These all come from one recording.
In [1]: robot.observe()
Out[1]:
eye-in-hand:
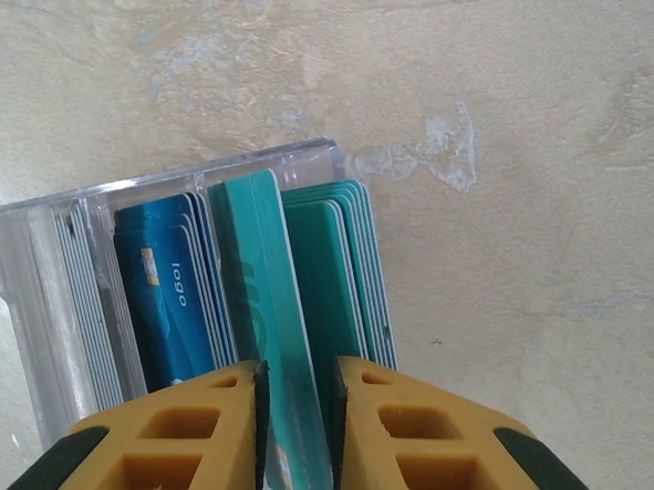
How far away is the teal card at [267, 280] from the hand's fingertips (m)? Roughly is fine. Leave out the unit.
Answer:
0.02
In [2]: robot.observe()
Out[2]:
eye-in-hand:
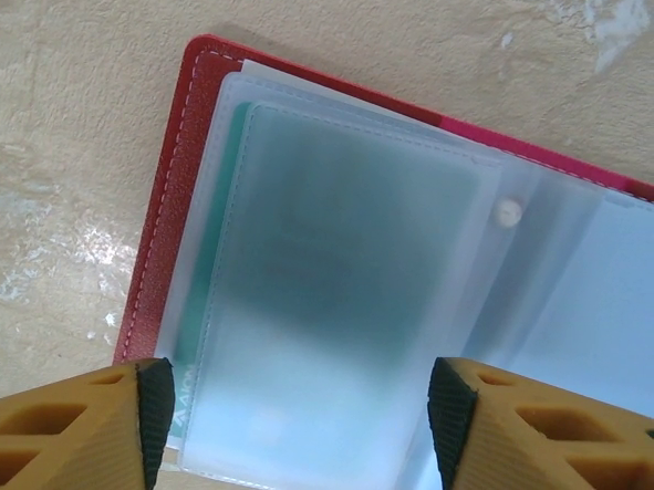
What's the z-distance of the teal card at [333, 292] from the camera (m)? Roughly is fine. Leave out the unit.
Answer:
0.10
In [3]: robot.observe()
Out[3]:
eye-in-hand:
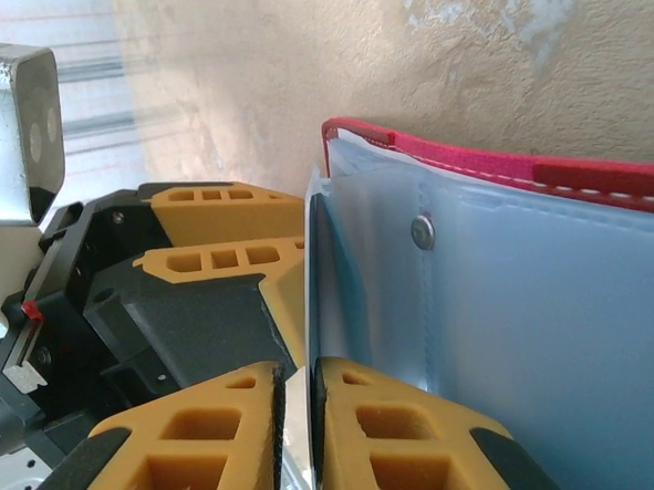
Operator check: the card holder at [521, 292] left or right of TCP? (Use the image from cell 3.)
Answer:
right
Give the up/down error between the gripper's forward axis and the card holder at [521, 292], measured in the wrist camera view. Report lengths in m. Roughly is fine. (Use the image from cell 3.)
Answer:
up: 0.03
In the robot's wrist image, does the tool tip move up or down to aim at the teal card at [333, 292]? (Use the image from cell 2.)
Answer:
up
